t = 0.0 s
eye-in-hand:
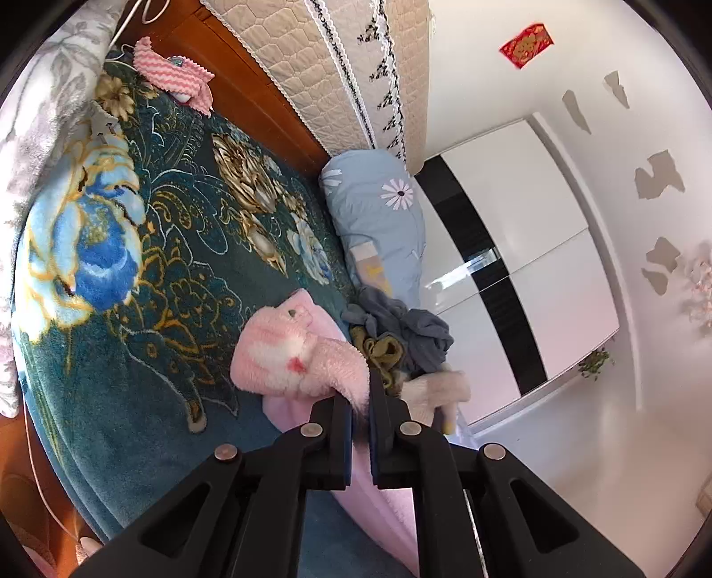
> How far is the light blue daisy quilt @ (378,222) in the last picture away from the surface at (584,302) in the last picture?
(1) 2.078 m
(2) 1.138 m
1
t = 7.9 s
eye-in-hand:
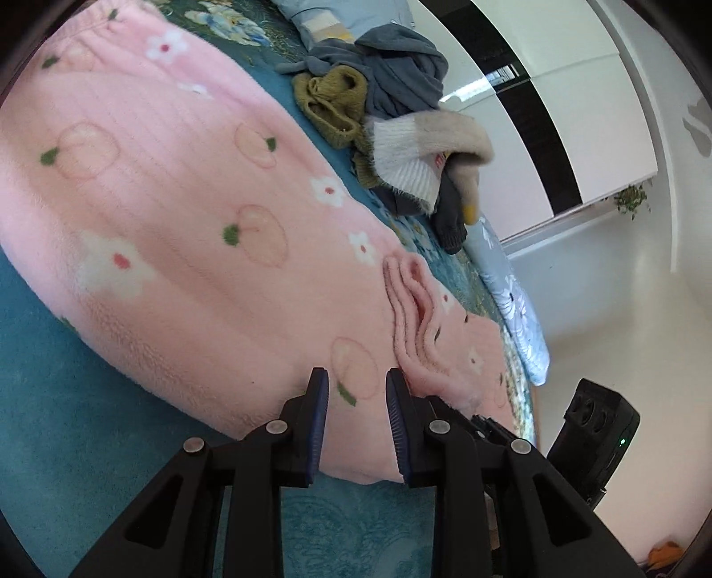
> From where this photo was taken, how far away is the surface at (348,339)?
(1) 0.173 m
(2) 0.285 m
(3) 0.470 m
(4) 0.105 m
1
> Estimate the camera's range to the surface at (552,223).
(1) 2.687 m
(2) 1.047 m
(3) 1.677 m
3
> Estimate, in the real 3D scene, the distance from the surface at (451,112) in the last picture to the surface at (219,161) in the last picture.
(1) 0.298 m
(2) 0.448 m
1
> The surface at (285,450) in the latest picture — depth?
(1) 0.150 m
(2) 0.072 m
2
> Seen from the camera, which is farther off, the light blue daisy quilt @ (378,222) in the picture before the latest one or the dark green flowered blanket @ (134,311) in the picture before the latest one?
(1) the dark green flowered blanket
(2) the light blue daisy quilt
2
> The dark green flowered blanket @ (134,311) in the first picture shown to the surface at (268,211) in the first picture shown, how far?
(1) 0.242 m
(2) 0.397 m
2
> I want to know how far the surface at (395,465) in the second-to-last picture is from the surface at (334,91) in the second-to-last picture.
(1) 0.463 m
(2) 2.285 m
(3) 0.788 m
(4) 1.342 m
3
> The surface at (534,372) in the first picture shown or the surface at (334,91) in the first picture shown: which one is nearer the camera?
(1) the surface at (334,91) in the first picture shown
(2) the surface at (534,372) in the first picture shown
1
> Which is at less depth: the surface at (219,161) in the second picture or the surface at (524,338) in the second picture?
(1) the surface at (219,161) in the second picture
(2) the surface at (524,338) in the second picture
1
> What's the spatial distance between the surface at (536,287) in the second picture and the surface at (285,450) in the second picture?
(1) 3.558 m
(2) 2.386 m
1
